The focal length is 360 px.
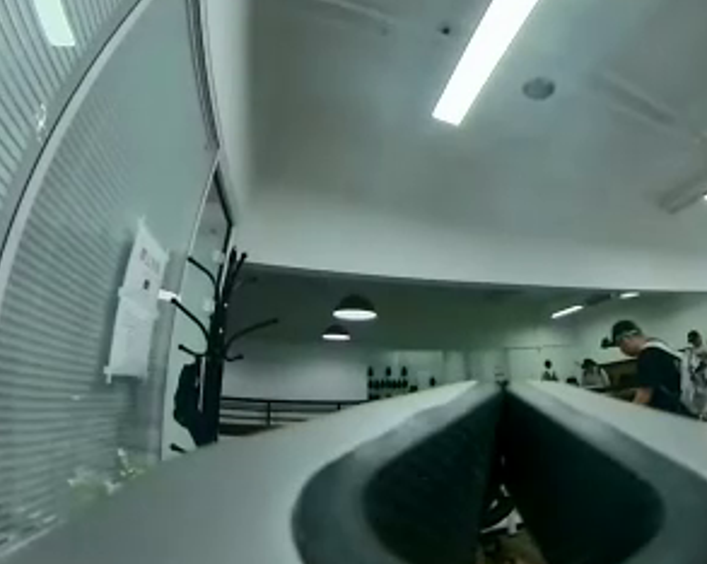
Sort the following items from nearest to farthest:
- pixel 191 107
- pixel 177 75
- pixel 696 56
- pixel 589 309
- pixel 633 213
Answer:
pixel 177 75
pixel 191 107
pixel 696 56
pixel 633 213
pixel 589 309

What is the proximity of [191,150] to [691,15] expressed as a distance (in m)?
3.473

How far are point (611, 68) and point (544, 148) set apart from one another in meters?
1.201

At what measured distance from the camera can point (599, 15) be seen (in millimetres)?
1768

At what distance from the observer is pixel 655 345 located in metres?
1.678

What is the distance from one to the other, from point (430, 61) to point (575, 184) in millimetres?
2458

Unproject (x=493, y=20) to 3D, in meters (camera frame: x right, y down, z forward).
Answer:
(0.575, -1.235, 1.343)

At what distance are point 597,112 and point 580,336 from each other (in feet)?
11.539

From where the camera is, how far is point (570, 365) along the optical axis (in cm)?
482.9

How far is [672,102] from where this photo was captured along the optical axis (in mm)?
2288

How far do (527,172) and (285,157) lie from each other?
253.5 cm

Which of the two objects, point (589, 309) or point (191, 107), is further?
point (589, 309)

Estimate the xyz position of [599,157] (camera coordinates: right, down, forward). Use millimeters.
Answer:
(2716, -1377, 3276)

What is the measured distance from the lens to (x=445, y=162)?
3424mm

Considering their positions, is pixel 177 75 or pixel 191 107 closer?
pixel 177 75

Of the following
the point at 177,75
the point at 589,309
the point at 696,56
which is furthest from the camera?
the point at 589,309

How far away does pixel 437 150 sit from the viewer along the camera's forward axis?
11.281 ft

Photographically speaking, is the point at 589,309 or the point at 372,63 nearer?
the point at 372,63

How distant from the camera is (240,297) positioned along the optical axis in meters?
5.759

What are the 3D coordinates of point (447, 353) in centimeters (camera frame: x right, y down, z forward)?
(139.6, 113.6, 559.7)

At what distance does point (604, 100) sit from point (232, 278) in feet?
10.403

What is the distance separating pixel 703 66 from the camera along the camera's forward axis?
70.82 inches

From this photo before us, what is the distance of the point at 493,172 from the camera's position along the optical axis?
137.62 inches
